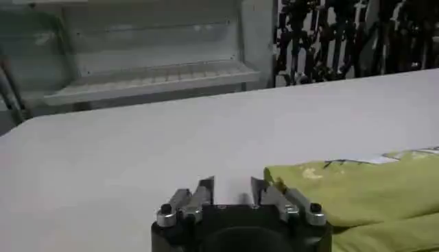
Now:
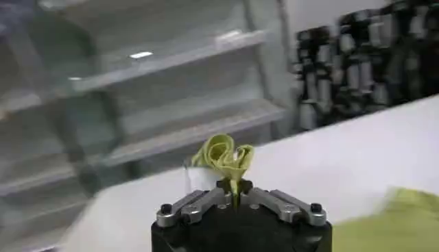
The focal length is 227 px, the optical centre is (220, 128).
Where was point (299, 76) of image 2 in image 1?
[278, 43]
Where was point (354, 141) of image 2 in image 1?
[330, 99]
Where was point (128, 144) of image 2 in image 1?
[80, 85]
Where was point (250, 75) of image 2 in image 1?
[228, 33]
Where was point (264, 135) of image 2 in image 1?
hidden
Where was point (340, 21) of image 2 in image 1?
out of view
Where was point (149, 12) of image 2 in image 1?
out of view
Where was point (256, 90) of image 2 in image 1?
[232, 50]
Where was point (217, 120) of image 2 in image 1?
[186, 73]
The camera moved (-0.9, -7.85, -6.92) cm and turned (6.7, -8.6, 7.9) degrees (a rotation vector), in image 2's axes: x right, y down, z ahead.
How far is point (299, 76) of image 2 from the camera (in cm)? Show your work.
Same point in image 1: (278, 43)
Lens distortion: small
Without the rotation = (278, 43) rotated by (-6.7, 8.6, -7.9) degrees = (302, 59)
Parallax in y = 59 - 76 = -17 px
Pixels from centre = 59 - 128 = -69 px
Depth = (focal length * move down - pixels from centre * move ahead) / parallax = (227 * (-7.85) - (-69) * (-6.92)) / (-17) = (-1781.95 - 477.48) / (-17) = -2259.43 / (-17) = 132.9 cm
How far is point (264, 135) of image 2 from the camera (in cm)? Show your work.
Same point in image 1: hidden, so can't triangulate
Depth by eye ~ 144.0 cm
